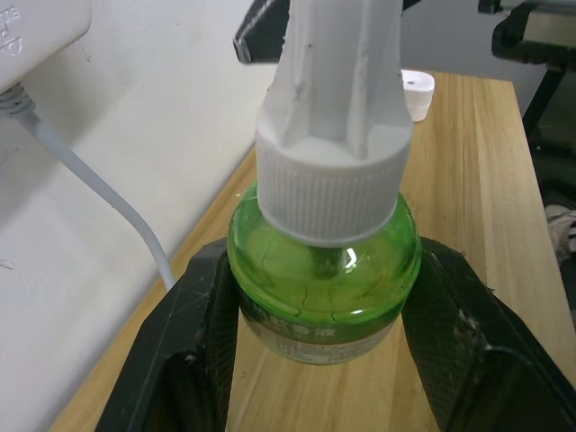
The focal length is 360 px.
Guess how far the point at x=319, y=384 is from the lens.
Around 9.4 in.

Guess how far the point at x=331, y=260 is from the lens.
Around 2.5 in.

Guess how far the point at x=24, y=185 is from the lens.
Around 7.6 in.

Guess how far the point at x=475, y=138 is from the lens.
Around 17.0 in.

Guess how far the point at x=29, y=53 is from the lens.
Around 4.9 in.

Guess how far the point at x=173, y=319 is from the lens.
Around 2.4 in.

